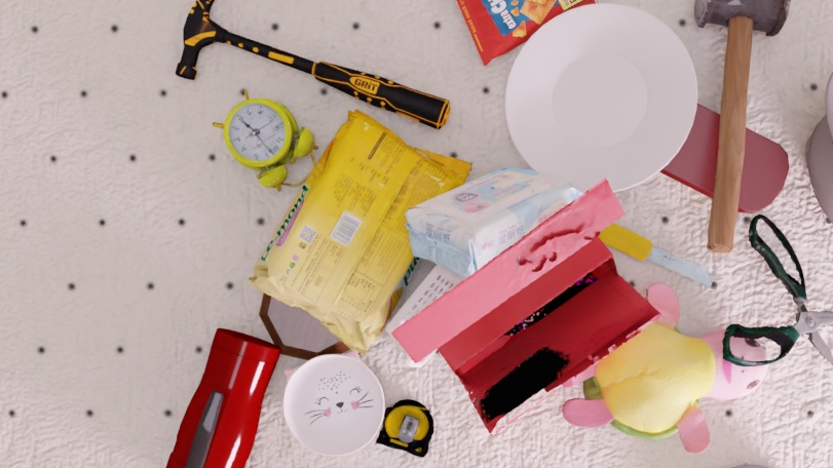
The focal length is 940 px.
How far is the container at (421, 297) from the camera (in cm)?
105.7
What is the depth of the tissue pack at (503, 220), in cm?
100.1
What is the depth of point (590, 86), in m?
1.030
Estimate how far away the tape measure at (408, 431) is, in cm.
108.2
